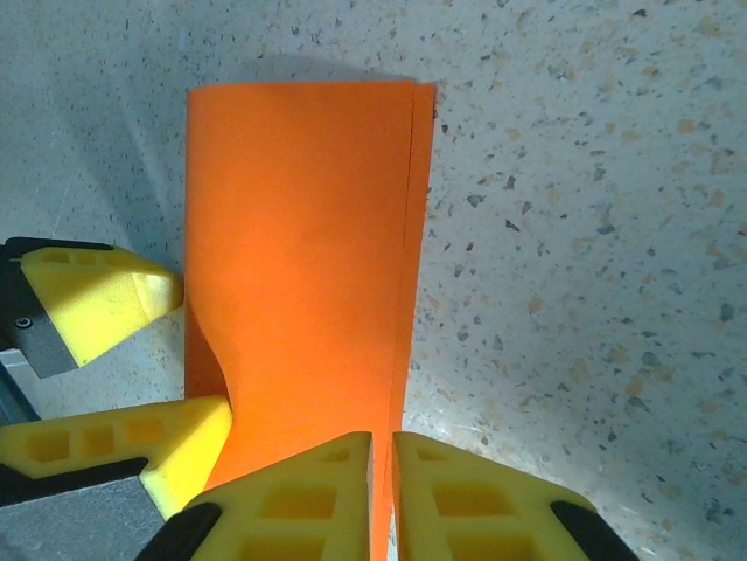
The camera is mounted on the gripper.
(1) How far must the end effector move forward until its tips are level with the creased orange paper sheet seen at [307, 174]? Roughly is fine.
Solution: 7cm
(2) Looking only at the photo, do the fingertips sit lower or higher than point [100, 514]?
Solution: higher
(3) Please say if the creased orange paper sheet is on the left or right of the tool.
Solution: left
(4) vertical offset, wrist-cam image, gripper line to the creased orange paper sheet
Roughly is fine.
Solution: up by 4cm
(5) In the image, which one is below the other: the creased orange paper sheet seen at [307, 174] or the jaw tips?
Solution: the jaw tips
